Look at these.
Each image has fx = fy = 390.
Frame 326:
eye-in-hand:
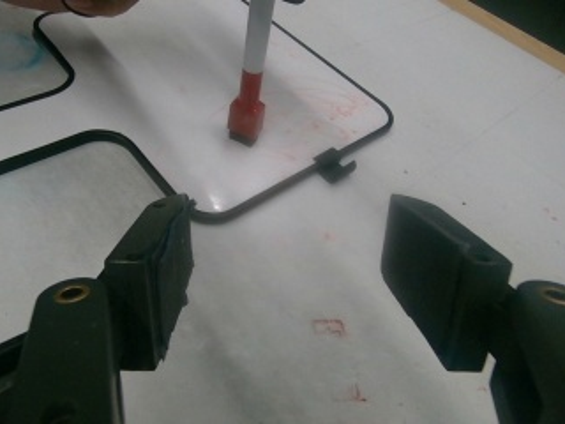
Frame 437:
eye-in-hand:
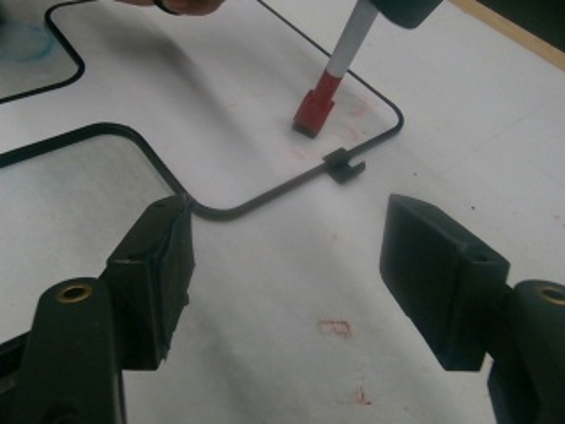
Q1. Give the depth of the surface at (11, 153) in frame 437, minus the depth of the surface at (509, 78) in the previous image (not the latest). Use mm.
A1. -161 millimetres

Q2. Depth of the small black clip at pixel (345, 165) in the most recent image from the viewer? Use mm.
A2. approximately 218 millimetres

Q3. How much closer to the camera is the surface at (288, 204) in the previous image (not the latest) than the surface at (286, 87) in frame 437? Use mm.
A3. 51 millimetres

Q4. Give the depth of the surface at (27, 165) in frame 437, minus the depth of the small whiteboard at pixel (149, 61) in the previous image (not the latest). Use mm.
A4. -67 millimetres

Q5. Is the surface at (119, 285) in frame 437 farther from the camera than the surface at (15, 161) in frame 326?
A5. no

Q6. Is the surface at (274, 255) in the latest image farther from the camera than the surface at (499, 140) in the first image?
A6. no

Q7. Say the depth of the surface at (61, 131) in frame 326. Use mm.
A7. approximately 190 millimetres

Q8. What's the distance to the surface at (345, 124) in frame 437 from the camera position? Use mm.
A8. approximately 240 millimetres

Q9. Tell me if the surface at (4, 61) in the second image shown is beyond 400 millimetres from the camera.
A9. no

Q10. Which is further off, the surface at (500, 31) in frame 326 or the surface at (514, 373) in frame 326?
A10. the surface at (500, 31) in frame 326

